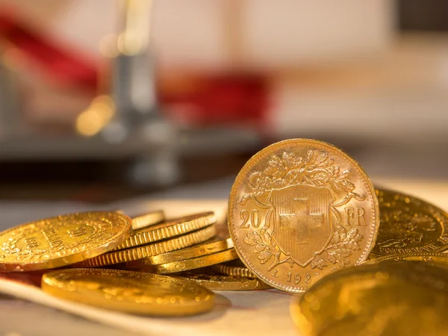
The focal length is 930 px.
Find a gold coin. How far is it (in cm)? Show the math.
Location: (128, 291)
Edges: (42, 281), (213, 300)
Apparent size = sqrt((213 - 42)^2 + (300 - 281)^2) = 172 px
Physical size ≈ 2.1 cm
Depth = focal length * physical size / apparent size = 930 * 2.1 / 172 = 11.4 cm
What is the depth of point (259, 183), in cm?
12.8
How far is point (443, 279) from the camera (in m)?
0.11
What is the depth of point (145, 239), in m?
0.13
